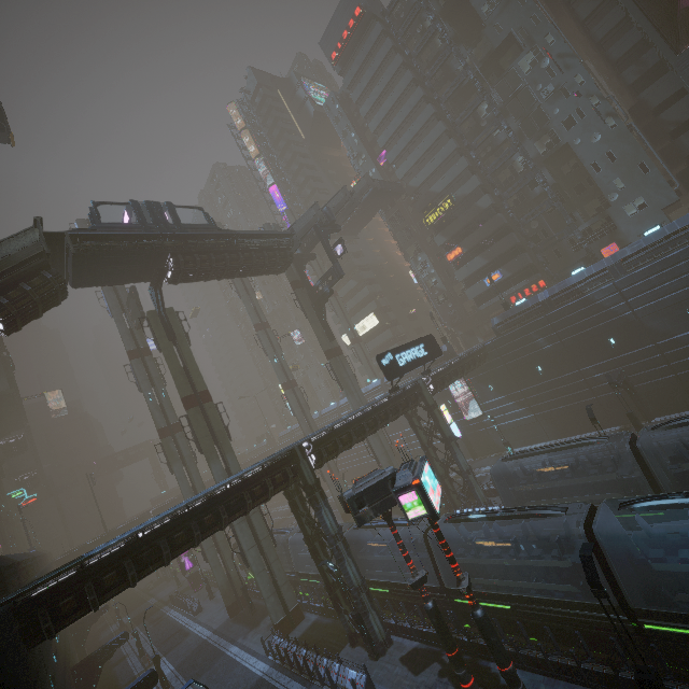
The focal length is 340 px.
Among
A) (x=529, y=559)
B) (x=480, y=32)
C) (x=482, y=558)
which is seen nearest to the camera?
(x=529, y=559)

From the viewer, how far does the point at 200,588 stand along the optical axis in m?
45.5

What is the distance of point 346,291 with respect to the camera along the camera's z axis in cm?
6744

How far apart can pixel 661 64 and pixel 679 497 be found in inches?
1787

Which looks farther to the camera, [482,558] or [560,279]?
[560,279]

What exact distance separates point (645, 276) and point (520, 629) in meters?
27.9

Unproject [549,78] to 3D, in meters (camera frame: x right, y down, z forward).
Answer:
(23.40, -30.41, 39.31)

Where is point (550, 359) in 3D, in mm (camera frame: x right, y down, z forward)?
(20609, 1453, 34438)

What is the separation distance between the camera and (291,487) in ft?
70.3

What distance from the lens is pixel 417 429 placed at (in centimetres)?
3114

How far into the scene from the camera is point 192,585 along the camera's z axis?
4516cm

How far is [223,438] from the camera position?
28031 millimetres

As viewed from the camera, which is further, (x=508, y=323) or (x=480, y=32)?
(x=480, y=32)

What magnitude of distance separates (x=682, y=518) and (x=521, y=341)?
71.2ft

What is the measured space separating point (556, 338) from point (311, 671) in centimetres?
3261

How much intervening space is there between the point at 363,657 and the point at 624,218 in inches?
1839

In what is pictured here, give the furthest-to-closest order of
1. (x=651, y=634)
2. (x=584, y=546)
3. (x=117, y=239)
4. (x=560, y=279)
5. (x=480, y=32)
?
(x=480, y=32)
(x=560, y=279)
(x=117, y=239)
(x=651, y=634)
(x=584, y=546)

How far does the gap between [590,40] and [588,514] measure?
54543mm

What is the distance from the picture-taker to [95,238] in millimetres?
22844

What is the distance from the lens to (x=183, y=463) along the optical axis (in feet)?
115

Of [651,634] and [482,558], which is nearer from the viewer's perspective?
[651,634]

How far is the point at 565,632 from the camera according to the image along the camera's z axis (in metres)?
14.1

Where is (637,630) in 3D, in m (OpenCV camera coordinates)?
(10.50, 10.23, 12.33)
